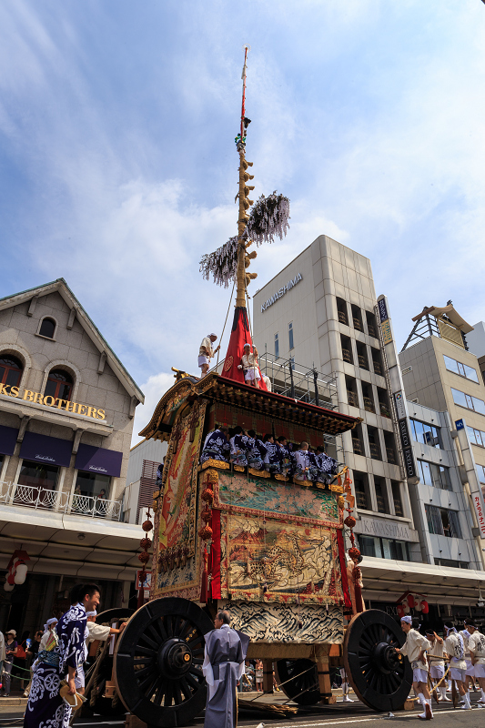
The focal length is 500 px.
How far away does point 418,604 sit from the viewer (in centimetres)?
2666

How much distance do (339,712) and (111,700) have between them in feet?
13.8

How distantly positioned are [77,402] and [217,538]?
14337 mm

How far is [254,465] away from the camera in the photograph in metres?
9.60

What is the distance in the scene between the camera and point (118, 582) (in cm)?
1942

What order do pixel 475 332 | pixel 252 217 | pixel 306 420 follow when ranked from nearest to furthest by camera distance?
pixel 306 420
pixel 252 217
pixel 475 332

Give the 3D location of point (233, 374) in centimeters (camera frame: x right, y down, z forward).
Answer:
(-21, 24, 1135)

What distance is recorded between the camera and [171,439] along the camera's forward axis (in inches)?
455

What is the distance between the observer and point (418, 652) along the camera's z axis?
952 cm

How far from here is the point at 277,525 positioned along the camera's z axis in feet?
31.3

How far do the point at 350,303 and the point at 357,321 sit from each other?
4.58 feet

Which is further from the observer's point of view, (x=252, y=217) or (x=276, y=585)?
(x=252, y=217)

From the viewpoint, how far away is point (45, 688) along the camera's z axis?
482 centimetres

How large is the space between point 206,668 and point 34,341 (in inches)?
700

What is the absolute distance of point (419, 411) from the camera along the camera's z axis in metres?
35.4

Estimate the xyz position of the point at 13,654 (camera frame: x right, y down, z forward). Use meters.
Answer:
(-6.71, 8.50, 14.59)

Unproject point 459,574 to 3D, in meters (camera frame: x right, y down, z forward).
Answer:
(11.21, 10.86, 25.70)

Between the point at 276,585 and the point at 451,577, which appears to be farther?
the point at 451,577

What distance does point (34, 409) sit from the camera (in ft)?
64.2

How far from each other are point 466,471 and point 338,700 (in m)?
25.1

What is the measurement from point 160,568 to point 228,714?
4.64 metres

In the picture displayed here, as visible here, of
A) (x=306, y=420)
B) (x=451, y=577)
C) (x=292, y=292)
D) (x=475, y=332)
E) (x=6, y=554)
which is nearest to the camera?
(x=306, y=420)

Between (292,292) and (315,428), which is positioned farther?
(292,292)
